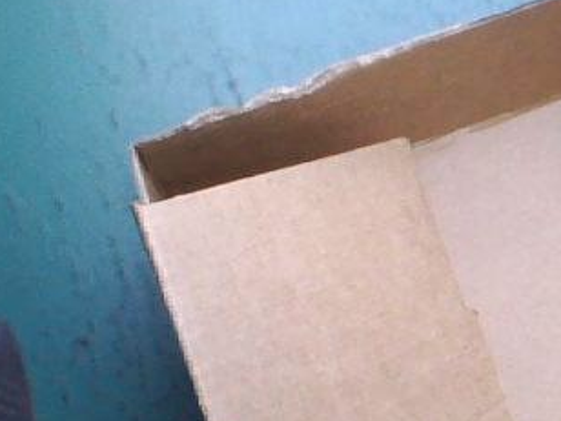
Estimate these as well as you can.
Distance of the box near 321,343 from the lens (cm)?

24.3 cm

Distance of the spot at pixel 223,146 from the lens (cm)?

27.0 cm

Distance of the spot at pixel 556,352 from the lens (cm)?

34.4 cm

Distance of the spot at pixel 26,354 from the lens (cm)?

34.3 cm

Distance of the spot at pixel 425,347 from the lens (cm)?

26.3 cm

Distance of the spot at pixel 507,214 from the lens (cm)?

35.0 cm

